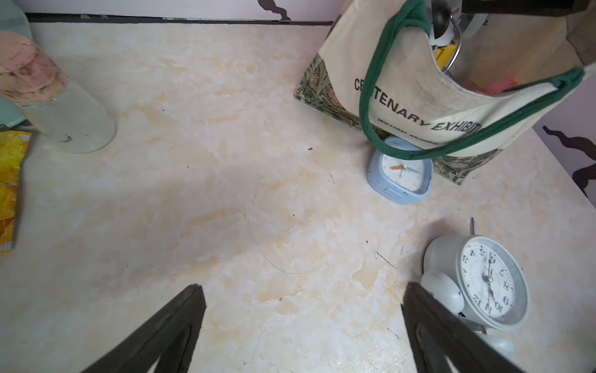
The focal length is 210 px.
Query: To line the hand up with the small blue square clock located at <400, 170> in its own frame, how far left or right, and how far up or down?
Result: 15.8 cm to the right / 5.1 cm down
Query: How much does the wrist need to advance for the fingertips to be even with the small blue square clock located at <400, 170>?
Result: 23.7 cm
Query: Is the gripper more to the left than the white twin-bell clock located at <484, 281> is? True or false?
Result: true
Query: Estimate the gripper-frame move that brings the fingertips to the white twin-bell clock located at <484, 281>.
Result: 23.9 cm to the right / 14.6 cm down / 12.3 cm forward
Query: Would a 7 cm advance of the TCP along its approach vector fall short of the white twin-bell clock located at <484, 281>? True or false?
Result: true
